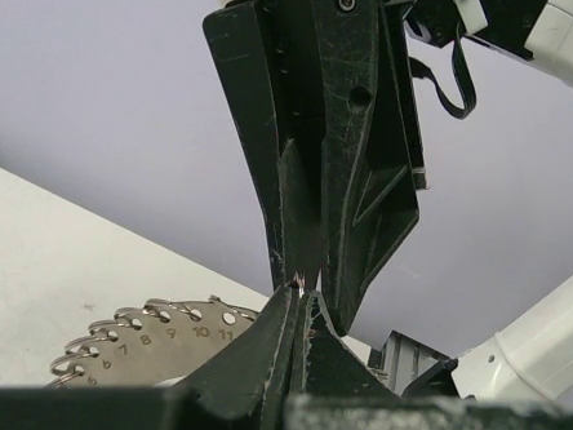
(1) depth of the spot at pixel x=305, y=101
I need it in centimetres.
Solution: 19.5
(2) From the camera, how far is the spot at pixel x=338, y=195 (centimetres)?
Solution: 17.1
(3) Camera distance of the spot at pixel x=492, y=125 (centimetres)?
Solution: 62.6
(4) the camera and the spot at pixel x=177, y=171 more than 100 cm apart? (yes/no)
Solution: no
